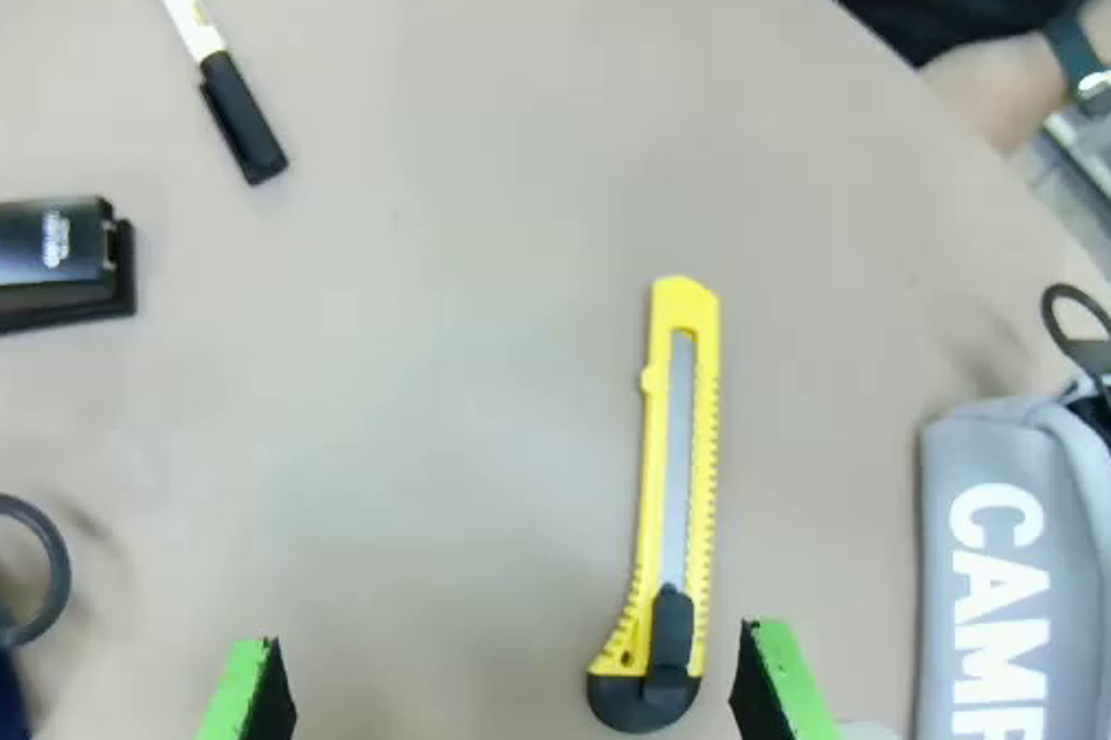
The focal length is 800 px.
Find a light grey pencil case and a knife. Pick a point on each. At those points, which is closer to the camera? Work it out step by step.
Light grey pencil case: at (1046, 607), depth ≈ 22.3 cm
Knife: at (672, 499), depth ≈ 25.1 cm
Compare the depths: 22.3 < 25.1
Closer: light grey pencil case
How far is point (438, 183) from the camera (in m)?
0.26
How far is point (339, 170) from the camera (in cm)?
25.4
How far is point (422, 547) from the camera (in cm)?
24.6
